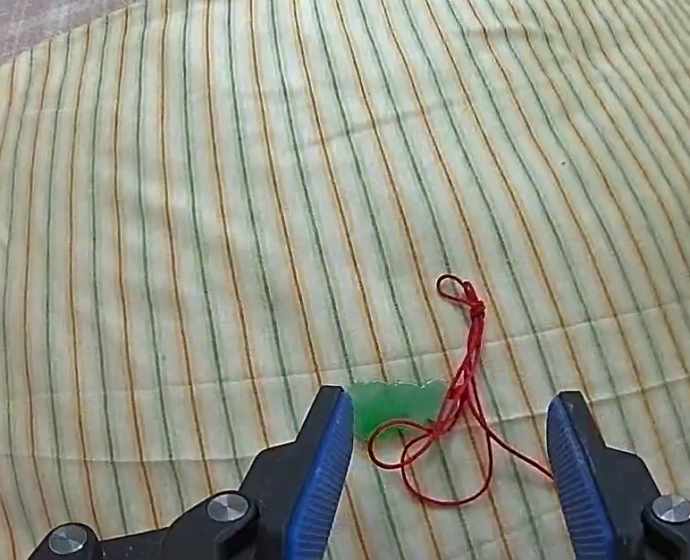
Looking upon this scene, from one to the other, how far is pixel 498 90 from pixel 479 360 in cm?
10.6

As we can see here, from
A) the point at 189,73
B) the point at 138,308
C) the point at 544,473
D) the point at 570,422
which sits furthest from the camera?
the point at 189,73

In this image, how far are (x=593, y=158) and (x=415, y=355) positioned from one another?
0.325 ft

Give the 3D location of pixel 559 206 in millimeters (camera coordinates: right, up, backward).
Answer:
(72, 25, -173)

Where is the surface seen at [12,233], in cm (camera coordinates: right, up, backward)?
(-12.2, 1.5, -17.2)

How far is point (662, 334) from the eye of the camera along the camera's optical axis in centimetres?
15.6

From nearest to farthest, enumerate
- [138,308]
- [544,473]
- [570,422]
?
1. [570,422]
2. [544,473]
3. [138,308]

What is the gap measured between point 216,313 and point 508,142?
11.5 centimetres

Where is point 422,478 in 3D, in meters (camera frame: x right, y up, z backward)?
(0.020, -0.054, -0.143)

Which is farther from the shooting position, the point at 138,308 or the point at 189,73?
the point at 189,73

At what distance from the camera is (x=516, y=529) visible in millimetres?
136

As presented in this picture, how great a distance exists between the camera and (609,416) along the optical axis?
0.147 m

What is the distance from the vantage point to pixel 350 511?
0.459 ft

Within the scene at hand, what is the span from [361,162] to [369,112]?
0.073 feet

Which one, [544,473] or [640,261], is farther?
[640,261]

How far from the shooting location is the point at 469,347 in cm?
15.4

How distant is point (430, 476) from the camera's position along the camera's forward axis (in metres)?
0.143

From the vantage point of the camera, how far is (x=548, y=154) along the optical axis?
0.183m

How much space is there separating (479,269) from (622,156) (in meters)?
0.076

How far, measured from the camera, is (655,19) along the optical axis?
0.215m

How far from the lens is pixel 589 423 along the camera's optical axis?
95 mm

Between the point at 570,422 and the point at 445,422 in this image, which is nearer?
the point at 570,422

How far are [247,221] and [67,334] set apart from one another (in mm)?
69
